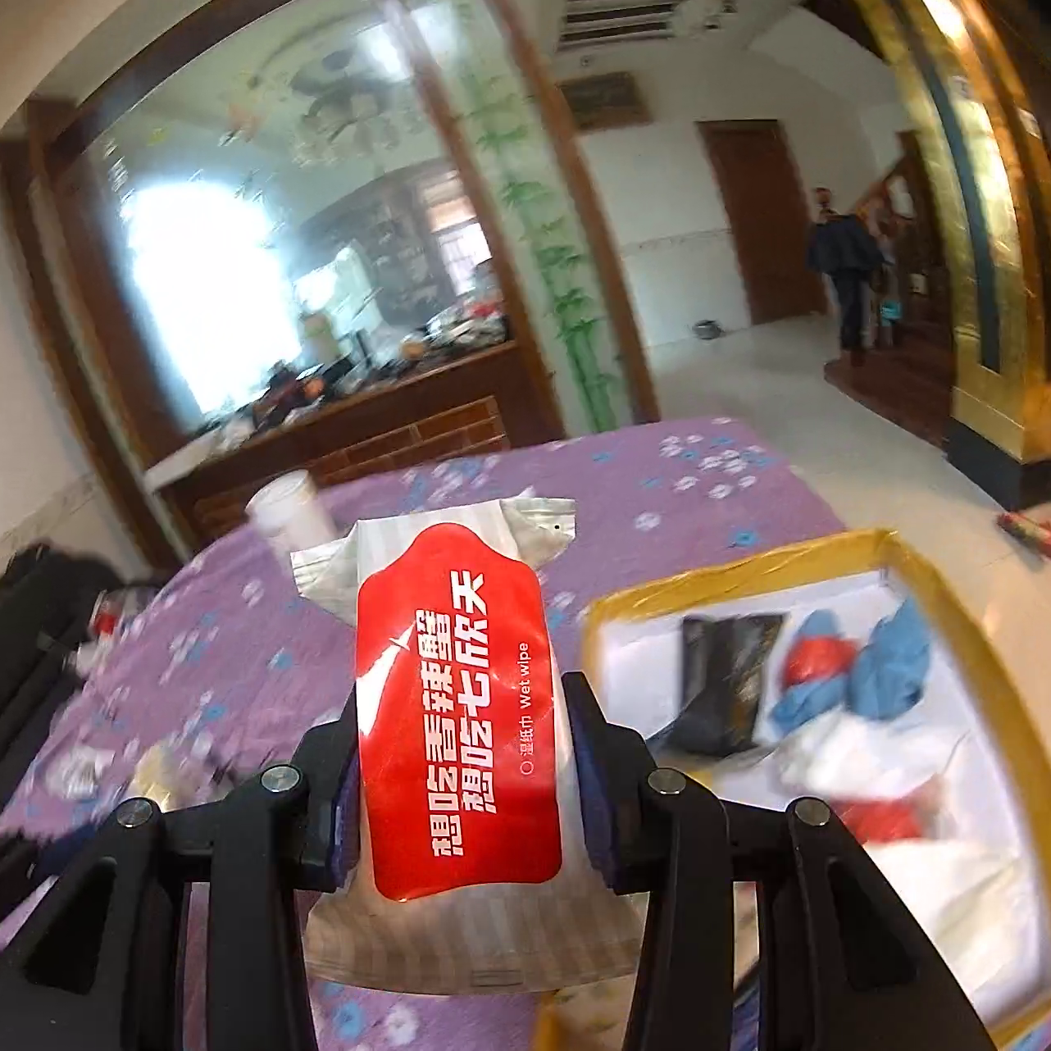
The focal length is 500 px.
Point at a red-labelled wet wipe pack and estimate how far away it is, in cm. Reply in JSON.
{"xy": [455, 675], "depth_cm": 9.5}
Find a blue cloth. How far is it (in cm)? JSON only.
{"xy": [887, 675], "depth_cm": 18.3}
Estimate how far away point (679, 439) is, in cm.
58.2
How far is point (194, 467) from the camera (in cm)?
135.1
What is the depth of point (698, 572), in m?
0.306
